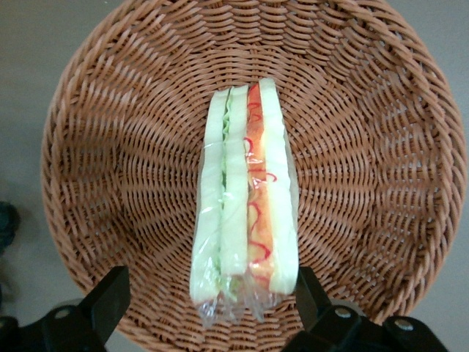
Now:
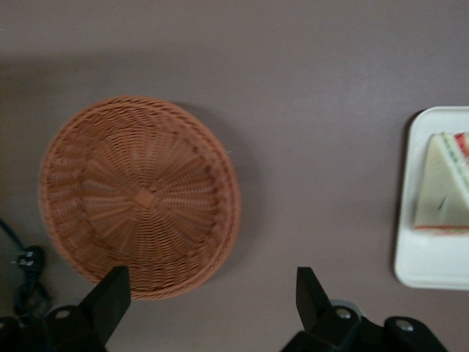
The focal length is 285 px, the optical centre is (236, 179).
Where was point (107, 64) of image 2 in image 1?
out of view
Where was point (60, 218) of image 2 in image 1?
[73, 171]
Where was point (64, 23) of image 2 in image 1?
out of view
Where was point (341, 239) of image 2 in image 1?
out of view
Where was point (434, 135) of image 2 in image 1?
out of view
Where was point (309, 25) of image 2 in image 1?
out of view
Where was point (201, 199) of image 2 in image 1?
[341, 214]
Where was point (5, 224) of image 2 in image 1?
out of view
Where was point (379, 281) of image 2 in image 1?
out of view
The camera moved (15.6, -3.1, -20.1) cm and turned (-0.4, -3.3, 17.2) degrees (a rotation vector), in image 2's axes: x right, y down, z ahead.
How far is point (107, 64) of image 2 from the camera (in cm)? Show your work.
Same point in image 1: out of view, so can't triangulate
Depth by eye ~ 42.2 cm
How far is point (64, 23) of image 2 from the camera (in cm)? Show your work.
Same point in image 1: out of view, so can't triangulate
Depth by eye ~ 41.8 cm
